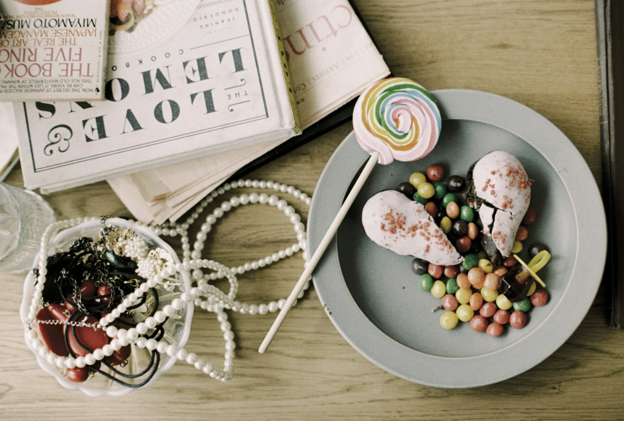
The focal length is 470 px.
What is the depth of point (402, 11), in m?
0.424
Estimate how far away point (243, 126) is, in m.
0.384
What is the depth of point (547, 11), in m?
0.418
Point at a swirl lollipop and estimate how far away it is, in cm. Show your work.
Location: (385, 141)
Opposite edges: (259, 351), (419, 85)
Span in pixels = √((419 - 259)² + (351 - 85)²) = 310 px
Actual span ≈ 24.6 cm
Depth = focal length × actual span / span in pixels = 470 × 24.6 / 310 = 37.3 cm
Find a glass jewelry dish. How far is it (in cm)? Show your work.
Location: (137, 354)
Opposite edges: (97, 220), (133, 389)
Span in pixels = √((133 - 97)² + (389 - 220)²) = 173 px
Actual span ≈ 14.0 cm
Depth = focal length × actual span / span in pixels = 470 × 14.0 / 173 = 38.0 cm
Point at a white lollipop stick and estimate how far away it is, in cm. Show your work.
Location: (319, 251)
Opposite edges: (259, 352), (377, 154)
Span in pixels = √((377 - 259)² + (352 - 154)²) = 230 px
Actual span ≈ 18.3 cm
Depth = focal length × actual span / span in pixels = 470 × 18.3 / 230 = 37.4 cm
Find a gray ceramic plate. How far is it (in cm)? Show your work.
Location: (392, 284)
Opposite edges: (345, 336), (582, 159)
Span in pixels = √((582 - 345)² + (336 - 159)²) = 296 px
Actual span ≈ 23.8 cm
Depth = focal length × actual span / span in pixels = 470 × 23.8 / 296 = 37.8 cm
